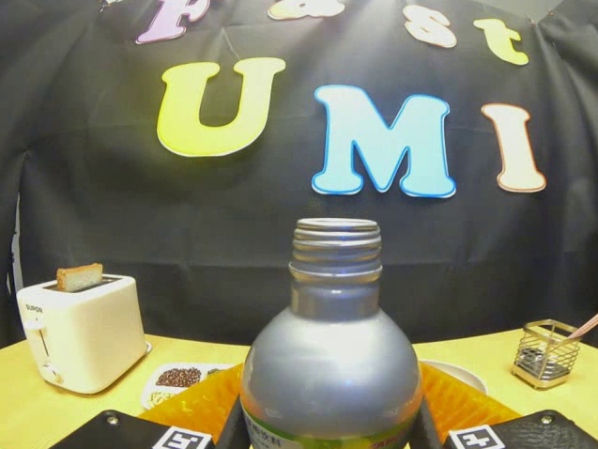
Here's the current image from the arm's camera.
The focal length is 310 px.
Distance of the bottle @ x=330, y=379 from the lens? -> 79 mm
Looking at this photo, what's the depth of the spot at pixel x=543, y=208? -> 626 mm
How far away does the spot at pixel x=496, y=66 sit from the point where this was shot? -> 660 mm
